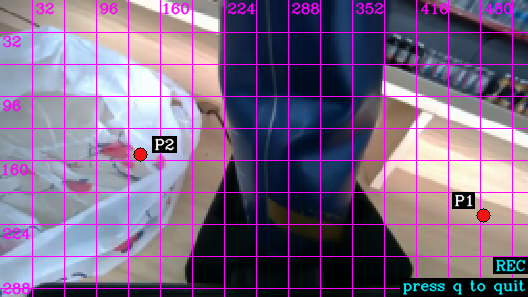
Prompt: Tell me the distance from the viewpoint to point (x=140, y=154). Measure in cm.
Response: 36.4 centimeters.

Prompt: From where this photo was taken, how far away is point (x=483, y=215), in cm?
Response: 50.5 centimeters.

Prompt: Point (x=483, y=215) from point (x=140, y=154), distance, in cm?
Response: 60.4 centimeters.

